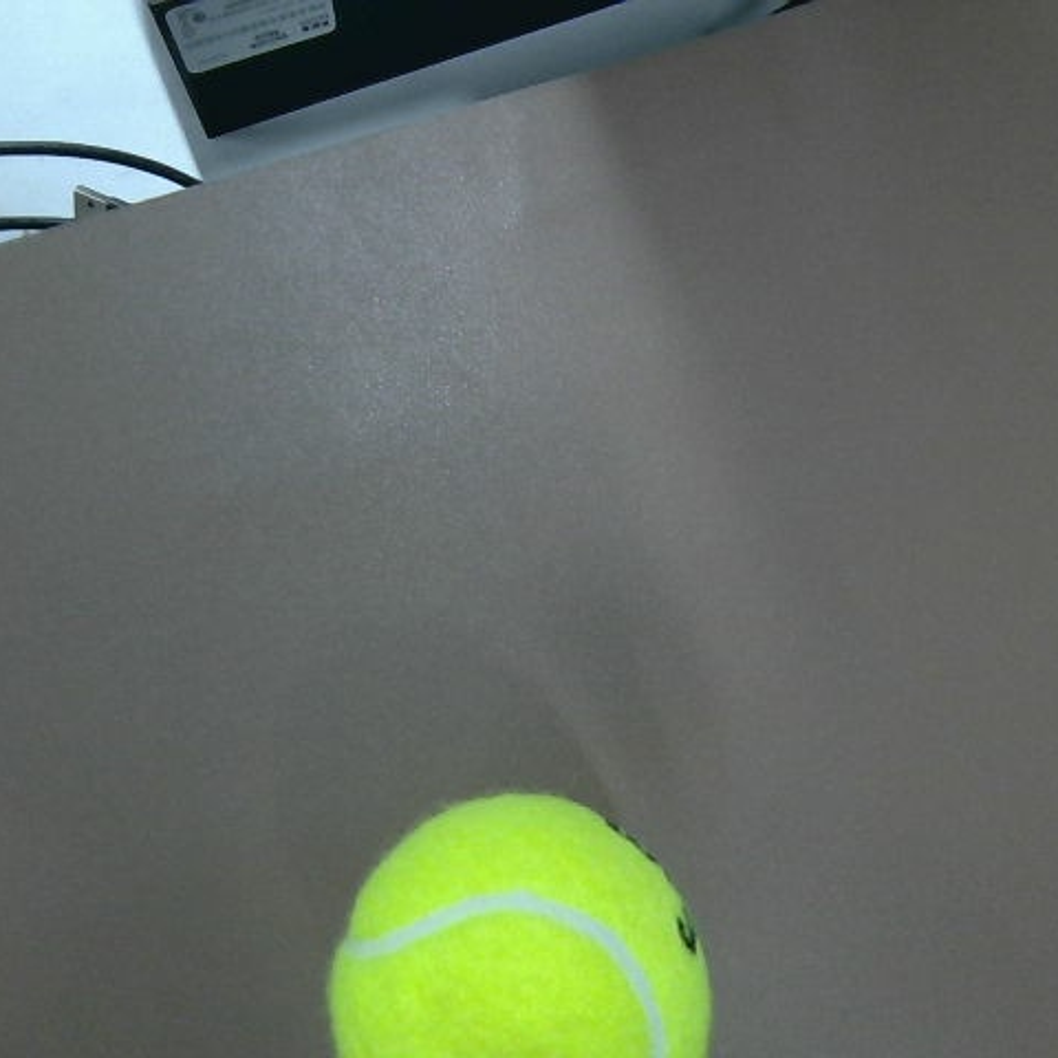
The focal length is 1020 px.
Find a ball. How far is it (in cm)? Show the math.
Location: (519, 931)
Opposite edges: (349, 925), (693, 925)
Size in the image = 693 - 349 = 344 px
Physical size ≈ 6.0 cm
Depth = focal length × physical size / size in the image = 1020 × 6.0 / 344 = 17.8 cm
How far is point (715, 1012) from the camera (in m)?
0.22
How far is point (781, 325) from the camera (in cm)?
25.5
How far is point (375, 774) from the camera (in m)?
0.23
